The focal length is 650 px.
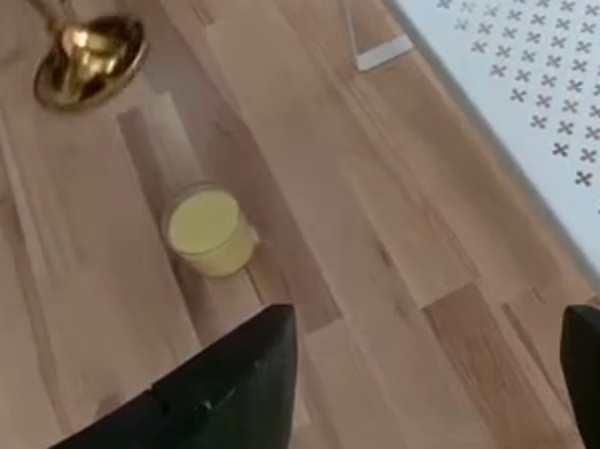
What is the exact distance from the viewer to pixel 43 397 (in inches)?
16.73

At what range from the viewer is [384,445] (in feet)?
1.21

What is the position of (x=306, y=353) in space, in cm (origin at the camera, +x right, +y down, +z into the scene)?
(0.5, 8.0, 40.3)

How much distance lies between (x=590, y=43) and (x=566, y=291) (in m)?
0.17

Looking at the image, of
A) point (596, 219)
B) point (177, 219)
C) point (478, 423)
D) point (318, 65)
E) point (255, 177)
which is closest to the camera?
point (596, 219)

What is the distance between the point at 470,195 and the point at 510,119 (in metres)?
0.16

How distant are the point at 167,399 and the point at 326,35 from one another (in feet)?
1.56

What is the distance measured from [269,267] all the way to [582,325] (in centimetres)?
34.6

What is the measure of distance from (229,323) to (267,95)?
18.1 centimetres

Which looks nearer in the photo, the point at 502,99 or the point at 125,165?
the point at 502,99

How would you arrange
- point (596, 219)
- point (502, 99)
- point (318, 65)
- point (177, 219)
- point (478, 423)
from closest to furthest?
point (596, 219) → point (502, 99) → point (478, 423) → point (177, 219) → point (318, 65)

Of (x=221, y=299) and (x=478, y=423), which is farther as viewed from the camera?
(x=221, y=299)

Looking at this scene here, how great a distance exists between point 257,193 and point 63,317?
0.498 ft

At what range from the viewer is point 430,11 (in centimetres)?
30.2

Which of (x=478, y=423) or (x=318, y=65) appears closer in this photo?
(x=478, y=423)

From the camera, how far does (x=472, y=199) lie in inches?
16.76

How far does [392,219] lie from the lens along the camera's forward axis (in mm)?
432

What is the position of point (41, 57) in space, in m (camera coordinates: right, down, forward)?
(-0.213, -0.140, 0.566)

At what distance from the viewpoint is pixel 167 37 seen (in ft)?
1.80

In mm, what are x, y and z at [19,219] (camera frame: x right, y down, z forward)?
(-200, -4, 492)

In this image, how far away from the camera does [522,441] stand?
0.35 metres

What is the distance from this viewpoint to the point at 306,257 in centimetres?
43.1

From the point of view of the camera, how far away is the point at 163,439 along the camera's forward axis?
6.4 cm
